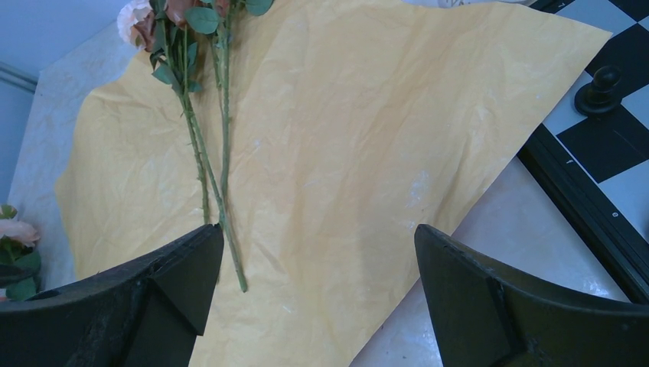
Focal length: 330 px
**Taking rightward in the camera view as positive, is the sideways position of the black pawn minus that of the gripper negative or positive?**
positive

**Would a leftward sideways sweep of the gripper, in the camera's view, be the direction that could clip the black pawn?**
no

